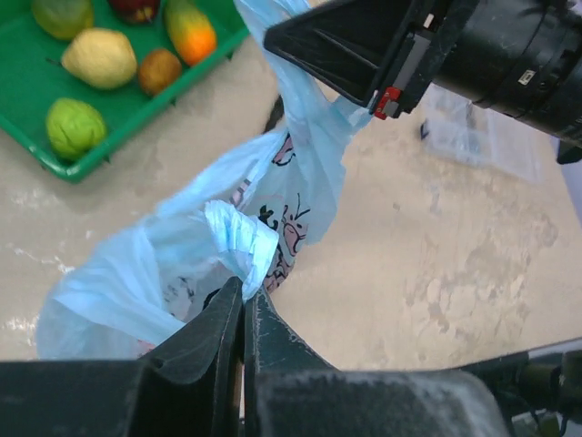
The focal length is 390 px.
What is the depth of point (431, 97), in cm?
71.5
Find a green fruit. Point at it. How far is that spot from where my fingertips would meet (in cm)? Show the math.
Where the fingertips would meet: pixel (246, 286), depth ≈ 14.8 cm
Green fruit: pixel (75, 127), depth ≈ 43.7 cm
Forward = object depth - fingertip depth = 43.7 - 14.8 = 28.9 cm
Right of the fingertips ≈ -20.9 cm
Down from the fingertips ≈ -13.1 cm
Total distance = √(forward² + right² + down²) = √(28.9² + (-20.9)² + (-13.1)²) = 38.0 cm
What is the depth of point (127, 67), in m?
0.493
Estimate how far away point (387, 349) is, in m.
0.557
